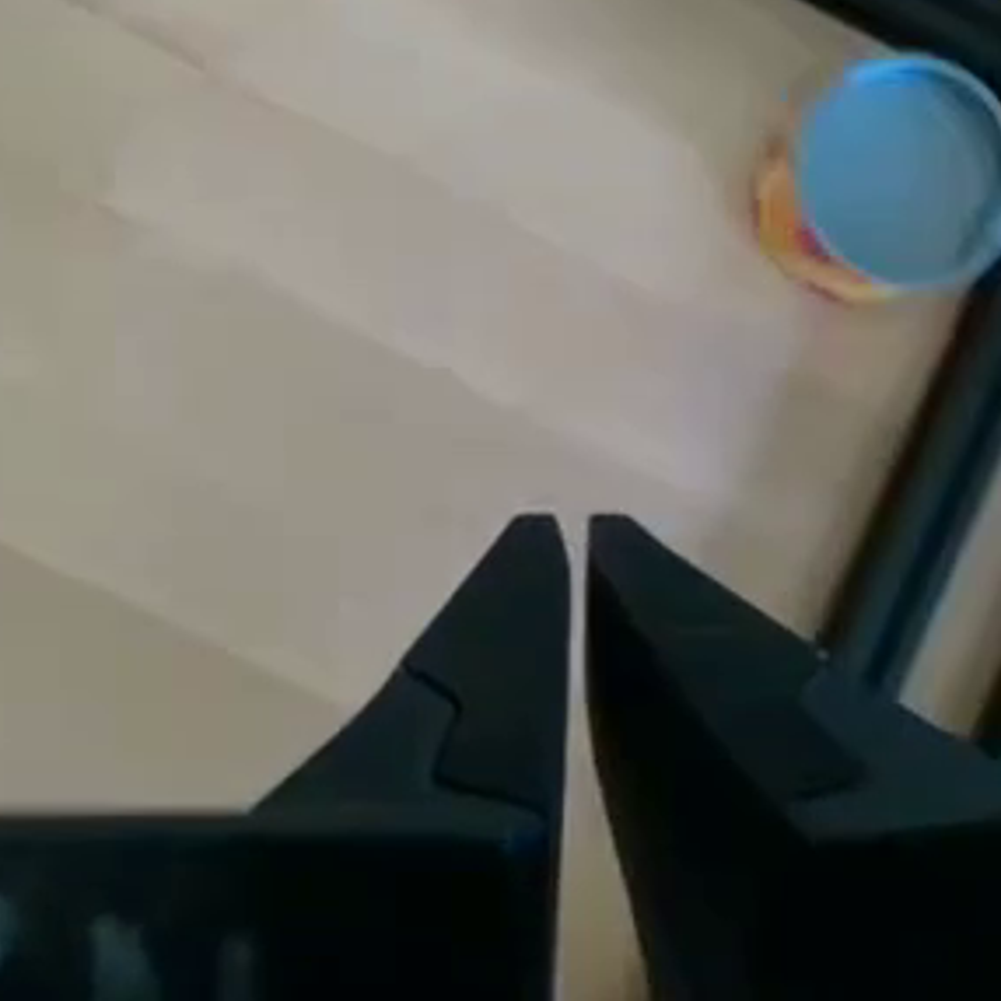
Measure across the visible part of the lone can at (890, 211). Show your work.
True size ≈ 6.4 cm
Edge pixels: (890, 61), (890, 295)
Apparent size = 295 − 61 = 234 px
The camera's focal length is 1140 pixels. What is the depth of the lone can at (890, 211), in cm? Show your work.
Distance = focal length × true size ÷ apparent size = 1140 × 6.4 ÷ 234 = 31.2 cm
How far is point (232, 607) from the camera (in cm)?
31.2
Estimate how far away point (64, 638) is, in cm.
30.7
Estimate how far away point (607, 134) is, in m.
0.329
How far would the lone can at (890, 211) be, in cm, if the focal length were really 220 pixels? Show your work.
Distance = focal length × true size ÷ apparent size = 220 × 6.4 ÷ 234 = 6.0 cm
